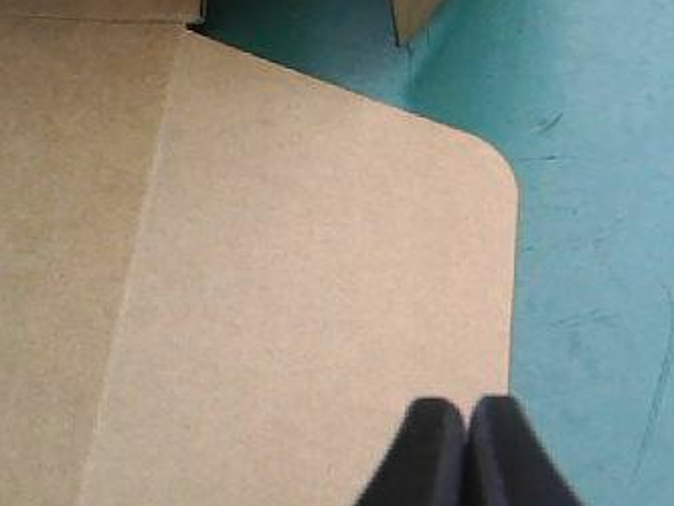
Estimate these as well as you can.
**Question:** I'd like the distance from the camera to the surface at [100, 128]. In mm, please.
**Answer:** The camera is 285 millimetres from the surface at [100, 128].

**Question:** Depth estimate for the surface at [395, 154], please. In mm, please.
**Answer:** Maybe 272 millimetres.

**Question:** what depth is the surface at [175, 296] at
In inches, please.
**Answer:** Somewhere near 10.4 inches.

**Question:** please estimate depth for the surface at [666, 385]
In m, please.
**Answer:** I'd estimate 0.241 metres.

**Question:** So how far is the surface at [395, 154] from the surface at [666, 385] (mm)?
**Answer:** ~94 millimetres

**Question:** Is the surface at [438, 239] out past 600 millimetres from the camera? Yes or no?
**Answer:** No.

